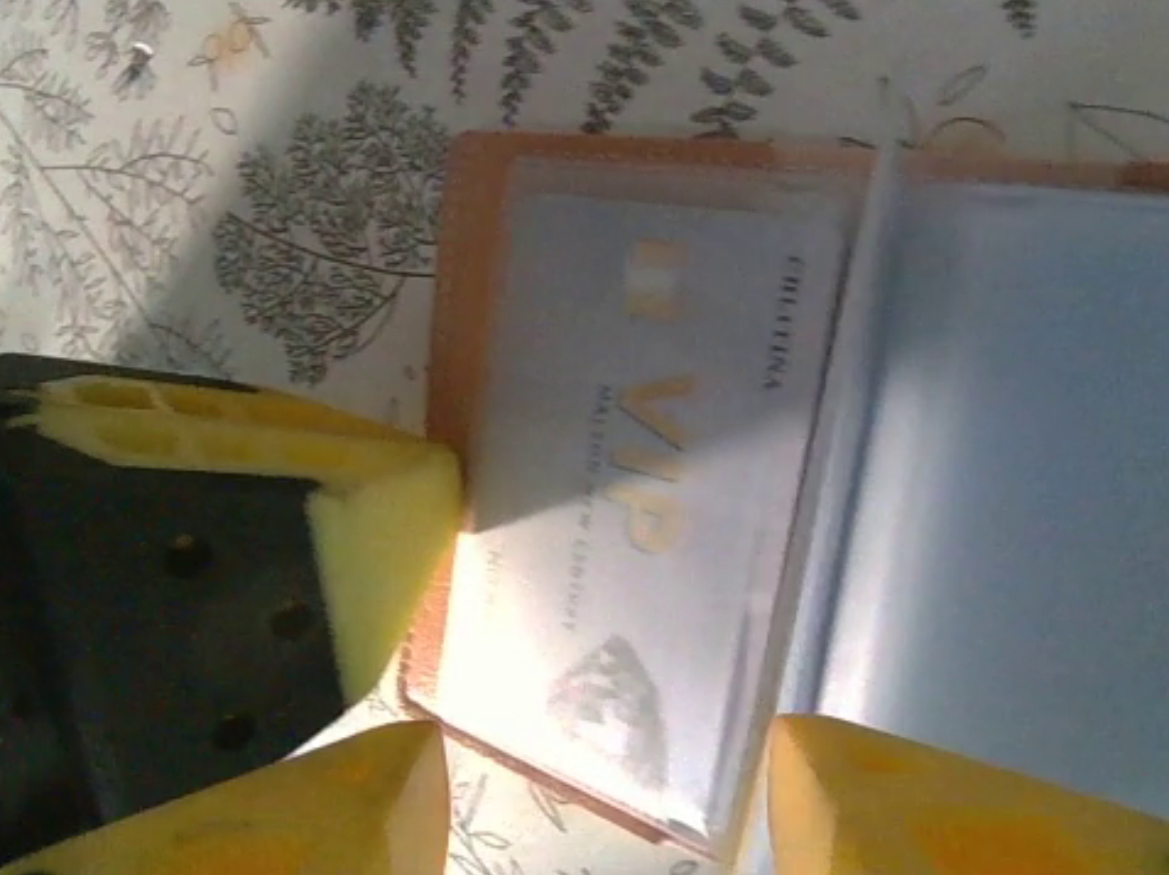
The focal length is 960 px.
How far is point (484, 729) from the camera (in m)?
0.159
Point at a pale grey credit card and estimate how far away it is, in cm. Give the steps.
Location: (665, 329)
Endpoints: (585, 787), (682, 207)
Apparent size = √((682 - 585)² + (787 - 207)²) = 588 px
Actual size ≈ 9.0 cm
Depth = focal length · actual size / apparent size = 960 · 9.0 / 588 = 14.7 cm
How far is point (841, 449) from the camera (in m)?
0.124
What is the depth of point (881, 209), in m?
0.122
